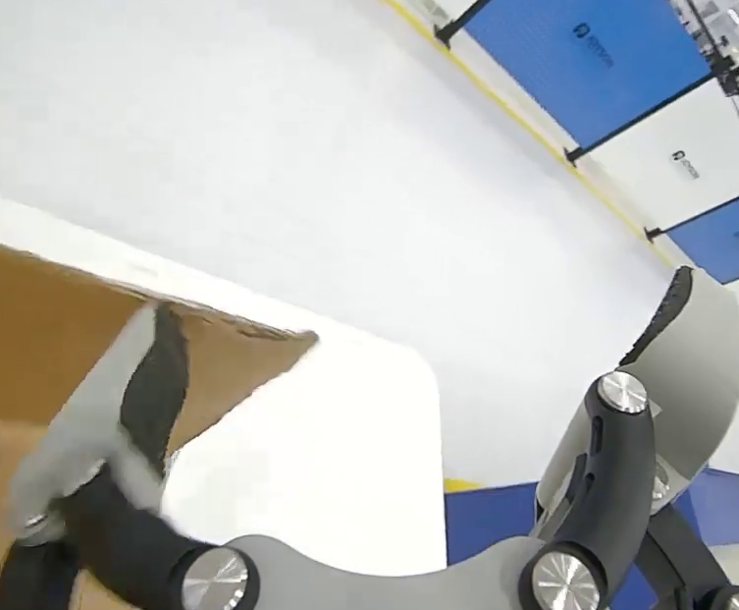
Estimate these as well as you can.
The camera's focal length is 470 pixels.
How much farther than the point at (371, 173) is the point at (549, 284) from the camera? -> roughly 0.67 m
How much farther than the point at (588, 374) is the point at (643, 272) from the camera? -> roughly 1.36 m
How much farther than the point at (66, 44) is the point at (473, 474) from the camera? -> roughly 0.40 m
